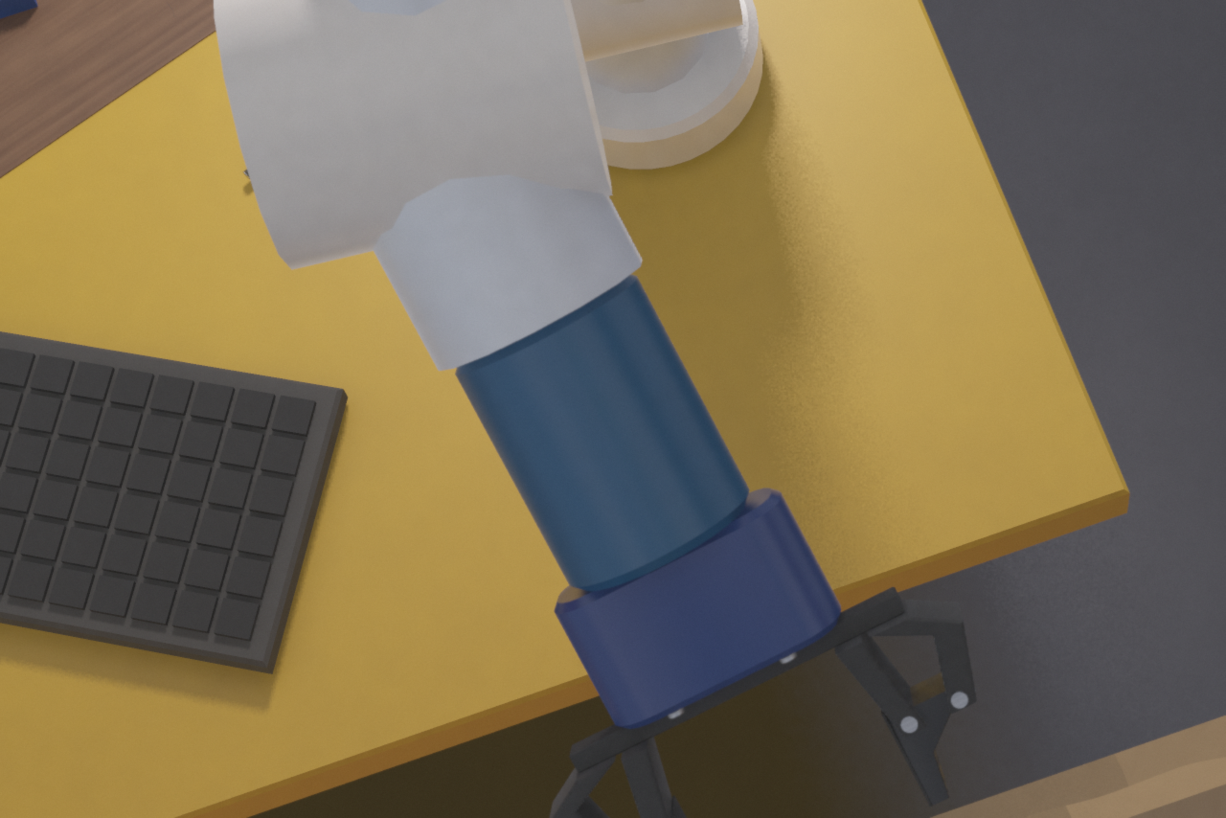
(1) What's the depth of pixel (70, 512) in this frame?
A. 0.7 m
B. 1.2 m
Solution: B
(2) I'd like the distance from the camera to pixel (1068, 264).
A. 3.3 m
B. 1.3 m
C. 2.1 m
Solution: C
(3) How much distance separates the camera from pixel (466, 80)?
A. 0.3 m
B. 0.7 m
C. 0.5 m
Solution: B
